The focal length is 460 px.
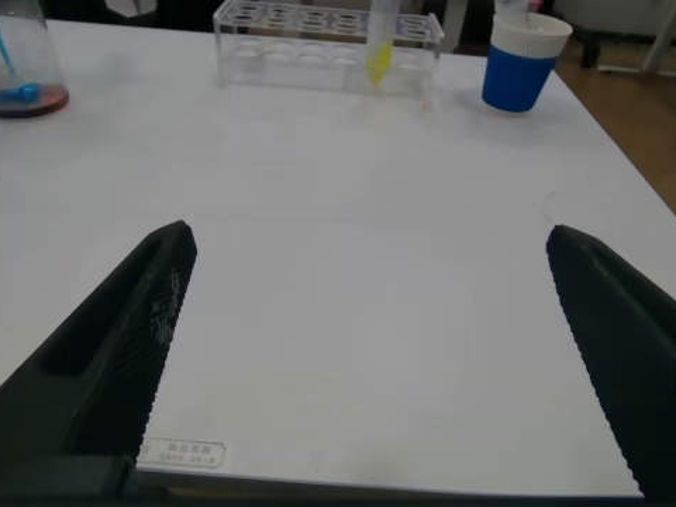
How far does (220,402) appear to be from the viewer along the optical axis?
9.38 inches

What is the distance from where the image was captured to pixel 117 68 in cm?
52.8

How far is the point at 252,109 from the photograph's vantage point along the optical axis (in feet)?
1.564

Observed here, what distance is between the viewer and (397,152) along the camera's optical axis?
0.434 metres

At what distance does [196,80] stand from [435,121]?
0.272 metres

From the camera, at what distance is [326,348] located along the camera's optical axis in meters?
0.268

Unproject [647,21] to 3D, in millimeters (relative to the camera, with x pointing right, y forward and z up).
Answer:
(2131, 3136, 1596)

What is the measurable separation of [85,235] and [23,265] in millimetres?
42

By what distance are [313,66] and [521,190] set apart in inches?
10.93

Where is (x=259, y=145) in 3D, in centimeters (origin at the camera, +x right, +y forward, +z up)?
(-7.3, 42.6, 10.0)

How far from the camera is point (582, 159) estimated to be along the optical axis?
44.8 cm

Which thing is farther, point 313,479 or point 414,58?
point 414,58

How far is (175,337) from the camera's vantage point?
26.6cm

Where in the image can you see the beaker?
(24,64)

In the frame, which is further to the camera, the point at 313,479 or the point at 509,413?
the point at 509,413

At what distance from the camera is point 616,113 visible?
89.81 inches

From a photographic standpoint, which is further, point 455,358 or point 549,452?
point 455,358

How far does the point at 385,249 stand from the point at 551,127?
28.6 centimetres
